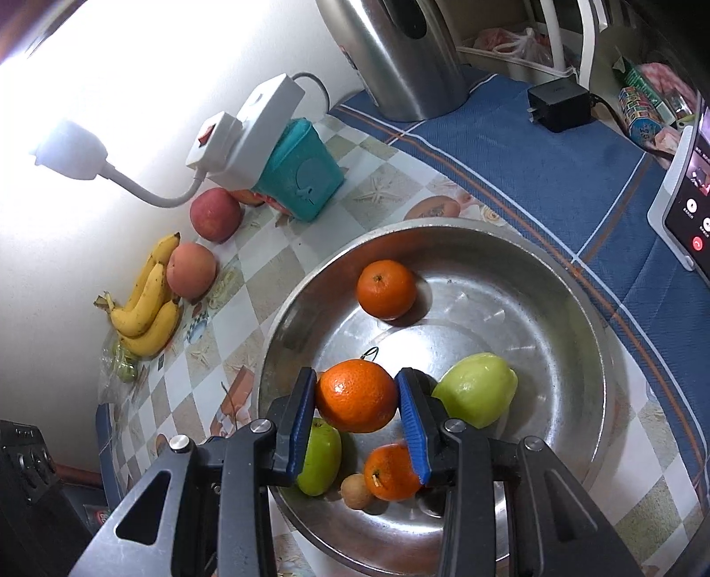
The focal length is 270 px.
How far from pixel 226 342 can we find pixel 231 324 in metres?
0.020

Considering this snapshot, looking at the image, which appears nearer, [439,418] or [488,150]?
[439,418]

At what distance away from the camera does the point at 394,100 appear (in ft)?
0.809

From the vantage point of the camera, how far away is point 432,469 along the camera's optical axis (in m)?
0.063

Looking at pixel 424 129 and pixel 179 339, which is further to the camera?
pixel 179 339

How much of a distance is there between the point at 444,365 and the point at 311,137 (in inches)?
8.65

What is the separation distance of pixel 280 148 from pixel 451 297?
18.3 cm

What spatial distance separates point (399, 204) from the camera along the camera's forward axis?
0.742ft

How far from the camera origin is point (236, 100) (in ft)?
0.939

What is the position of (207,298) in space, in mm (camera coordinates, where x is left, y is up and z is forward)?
(192, 10, 320)

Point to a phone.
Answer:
[688, 191]

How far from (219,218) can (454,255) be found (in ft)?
0.955

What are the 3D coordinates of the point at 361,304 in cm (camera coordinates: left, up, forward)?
(-0.6, 0.1, 18.2)

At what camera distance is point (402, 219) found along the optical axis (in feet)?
0.720

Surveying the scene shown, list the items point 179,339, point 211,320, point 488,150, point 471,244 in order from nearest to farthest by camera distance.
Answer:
point 471,244 → point 488,150 → point 211,320 → point 179,339

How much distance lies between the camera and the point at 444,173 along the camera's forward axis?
0.704ft

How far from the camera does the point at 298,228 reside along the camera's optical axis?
0.910 ft

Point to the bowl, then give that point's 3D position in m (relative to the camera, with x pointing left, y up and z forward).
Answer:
[555, 311], at (-0.117, -0.003, 0.127)

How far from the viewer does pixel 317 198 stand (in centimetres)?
25.7
